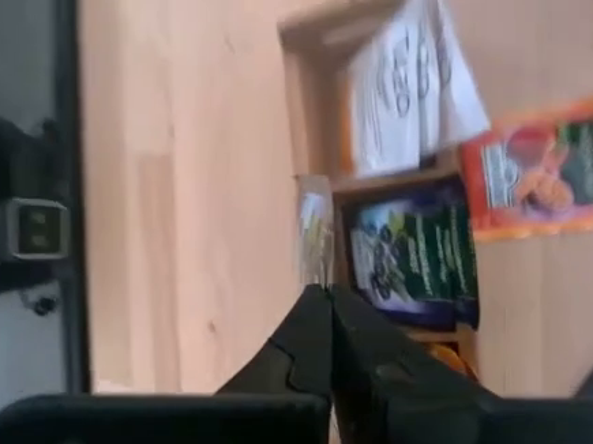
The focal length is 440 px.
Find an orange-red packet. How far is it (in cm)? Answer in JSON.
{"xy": [550, 177], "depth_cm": 22.1}
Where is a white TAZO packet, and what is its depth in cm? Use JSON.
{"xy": [416, 111], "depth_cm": 18.4}
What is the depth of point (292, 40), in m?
0.22
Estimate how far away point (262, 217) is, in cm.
29.5
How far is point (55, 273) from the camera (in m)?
0.36
